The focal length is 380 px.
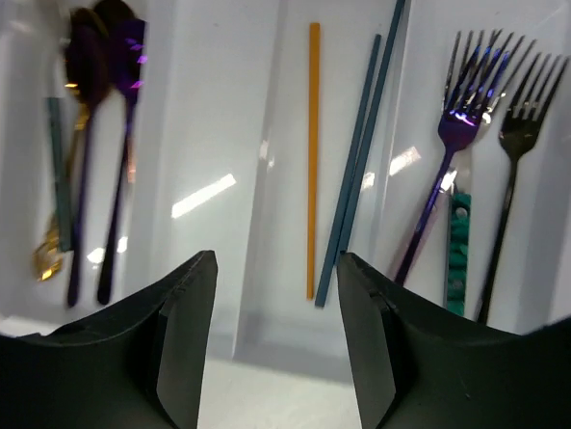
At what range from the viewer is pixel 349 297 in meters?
0.125

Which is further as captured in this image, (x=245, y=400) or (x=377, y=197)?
(x=245, y=400)

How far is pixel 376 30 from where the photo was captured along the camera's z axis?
0.818 ft

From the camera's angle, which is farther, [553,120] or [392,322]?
[553,120]

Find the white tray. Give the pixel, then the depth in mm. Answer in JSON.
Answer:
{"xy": [222, 83], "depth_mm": 264}

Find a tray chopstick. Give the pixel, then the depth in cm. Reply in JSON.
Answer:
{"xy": [313, 160], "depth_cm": 25.9}

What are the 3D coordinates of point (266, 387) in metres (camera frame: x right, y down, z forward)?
(-0.014, 0.127, 0.280)

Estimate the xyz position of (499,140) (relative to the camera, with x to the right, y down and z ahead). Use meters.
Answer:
(0.137, -0.048, 0.245)

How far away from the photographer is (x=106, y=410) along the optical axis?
61mm

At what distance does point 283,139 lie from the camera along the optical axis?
262 millimetres

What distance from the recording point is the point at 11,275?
0.271m

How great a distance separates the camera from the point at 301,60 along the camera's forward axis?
0.841 feet

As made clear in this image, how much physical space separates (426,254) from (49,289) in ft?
0.930

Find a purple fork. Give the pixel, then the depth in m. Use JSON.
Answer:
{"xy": [456, 131], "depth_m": 0.238}

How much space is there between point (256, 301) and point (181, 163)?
0.370ft

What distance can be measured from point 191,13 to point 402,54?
5.88 inches

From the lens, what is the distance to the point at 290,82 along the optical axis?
0.848 ft

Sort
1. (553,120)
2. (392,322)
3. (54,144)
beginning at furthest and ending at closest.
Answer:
(54,144) → (553,120) → (392,322)

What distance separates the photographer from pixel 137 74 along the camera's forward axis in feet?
0.826

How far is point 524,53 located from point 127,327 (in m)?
0.268

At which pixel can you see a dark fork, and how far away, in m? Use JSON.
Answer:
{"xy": [514, 151], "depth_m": 0.243}
